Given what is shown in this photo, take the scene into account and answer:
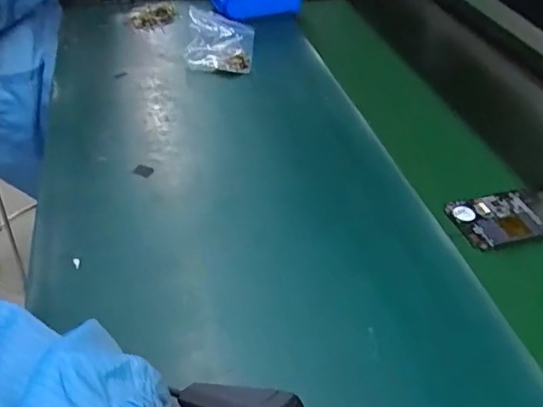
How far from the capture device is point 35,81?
3.161 ft

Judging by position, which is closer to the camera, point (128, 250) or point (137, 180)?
point (128, 250)

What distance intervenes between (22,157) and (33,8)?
0.269 m

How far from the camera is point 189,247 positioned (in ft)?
1.551

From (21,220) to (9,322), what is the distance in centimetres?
123.9

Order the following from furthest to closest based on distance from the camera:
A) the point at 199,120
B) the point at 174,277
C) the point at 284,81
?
the point at 284,81 > the point at 199,120 > the point at 174,277

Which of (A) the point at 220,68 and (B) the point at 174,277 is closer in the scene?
(B) the point at 174,277

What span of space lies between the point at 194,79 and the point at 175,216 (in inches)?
10.81

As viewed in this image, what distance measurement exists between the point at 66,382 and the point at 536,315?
1.495 feet

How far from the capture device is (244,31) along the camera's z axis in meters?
0.782

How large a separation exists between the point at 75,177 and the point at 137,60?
0.808 ft

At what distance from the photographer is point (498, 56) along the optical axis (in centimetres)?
94.8

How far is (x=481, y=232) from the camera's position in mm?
500

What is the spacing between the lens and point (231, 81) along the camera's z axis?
698 millimetres

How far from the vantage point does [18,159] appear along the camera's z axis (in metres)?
1.014

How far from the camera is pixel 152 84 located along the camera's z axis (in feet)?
2.271

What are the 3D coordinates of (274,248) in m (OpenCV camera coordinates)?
(0.002, 0.039, 0.467)

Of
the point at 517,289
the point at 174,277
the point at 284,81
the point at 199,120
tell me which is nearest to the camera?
the point at 174,277

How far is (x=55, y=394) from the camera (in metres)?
0.268

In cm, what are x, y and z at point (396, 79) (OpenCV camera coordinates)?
(23.9, -23.8, 104.4)

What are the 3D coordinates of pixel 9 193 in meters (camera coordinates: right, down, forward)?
(-0.832, -0.031, 1.690)

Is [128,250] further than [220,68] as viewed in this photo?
No

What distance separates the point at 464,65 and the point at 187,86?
1.952 ft
